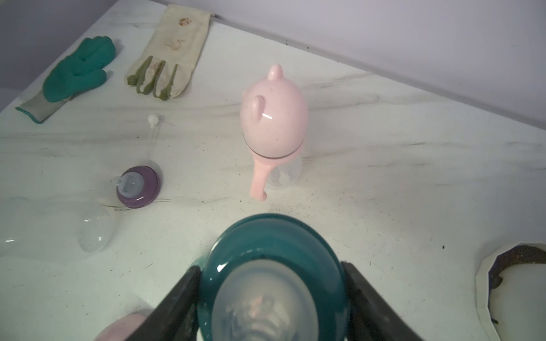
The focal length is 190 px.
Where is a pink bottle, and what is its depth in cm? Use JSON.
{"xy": [273, 105], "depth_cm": 15.9}
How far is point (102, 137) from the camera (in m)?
0.377
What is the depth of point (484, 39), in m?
0.296
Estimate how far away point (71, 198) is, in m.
0.336
